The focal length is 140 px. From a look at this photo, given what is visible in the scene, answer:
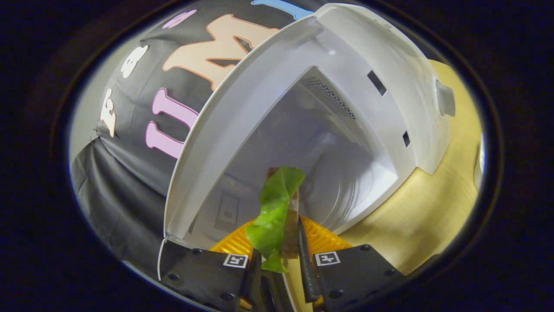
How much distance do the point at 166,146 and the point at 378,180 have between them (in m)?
0.708

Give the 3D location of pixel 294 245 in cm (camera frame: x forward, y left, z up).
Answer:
(9.6, -1.5, -8.1)

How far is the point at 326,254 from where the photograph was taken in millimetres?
60

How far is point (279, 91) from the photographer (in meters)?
0.071

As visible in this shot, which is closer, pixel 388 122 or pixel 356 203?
pixel 388 122

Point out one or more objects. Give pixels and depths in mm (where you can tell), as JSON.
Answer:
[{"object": "food", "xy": [275, 208], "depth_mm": 108}, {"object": "open microwave oven", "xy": [346, 130]}]

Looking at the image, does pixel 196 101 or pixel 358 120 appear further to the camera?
pixel 196 101

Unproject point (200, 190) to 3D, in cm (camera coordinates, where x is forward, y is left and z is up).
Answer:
(10.0, 6.3, -2.9)

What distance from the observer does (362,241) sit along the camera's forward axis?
15.6 cm

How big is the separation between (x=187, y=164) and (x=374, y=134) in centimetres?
16.0

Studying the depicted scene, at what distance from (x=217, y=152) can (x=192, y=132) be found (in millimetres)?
23

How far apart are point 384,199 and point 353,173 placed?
0.074m

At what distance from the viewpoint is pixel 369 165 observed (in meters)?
0.181

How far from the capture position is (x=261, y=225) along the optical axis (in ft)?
0.309

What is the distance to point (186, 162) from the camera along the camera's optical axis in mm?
84

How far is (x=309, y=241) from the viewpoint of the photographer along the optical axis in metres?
0.085

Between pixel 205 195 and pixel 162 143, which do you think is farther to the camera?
pixel 162 143

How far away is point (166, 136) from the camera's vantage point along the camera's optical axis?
43.6 centimetres
